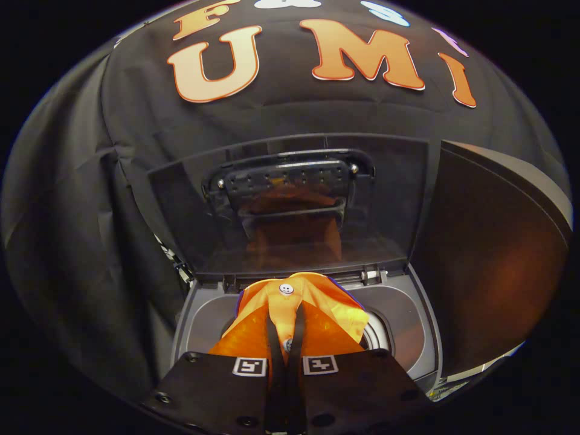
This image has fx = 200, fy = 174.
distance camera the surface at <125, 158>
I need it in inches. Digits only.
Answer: 18.6
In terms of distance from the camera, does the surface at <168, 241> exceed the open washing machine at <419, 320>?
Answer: yes
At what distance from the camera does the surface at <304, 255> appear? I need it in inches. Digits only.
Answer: 11.1
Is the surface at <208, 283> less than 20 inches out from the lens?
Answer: yes
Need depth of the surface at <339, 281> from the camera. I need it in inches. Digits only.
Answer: 11.2
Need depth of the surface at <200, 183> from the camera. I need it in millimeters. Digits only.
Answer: 226
